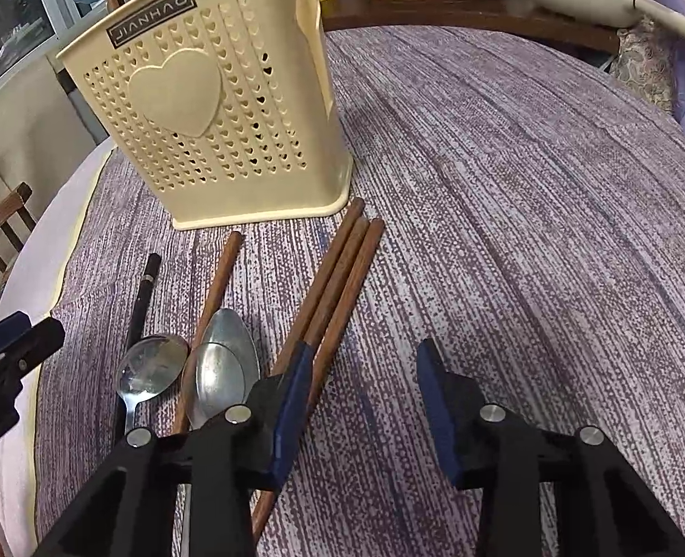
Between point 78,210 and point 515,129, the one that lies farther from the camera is point 78,210.
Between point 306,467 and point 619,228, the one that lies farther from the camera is point 619,228.
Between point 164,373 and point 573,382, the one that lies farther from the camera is point 164,373.
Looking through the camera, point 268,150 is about 16.9 centimetres away.
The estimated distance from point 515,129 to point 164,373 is 28.5 centimetres.
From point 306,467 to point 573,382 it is 11.9 centimetres.
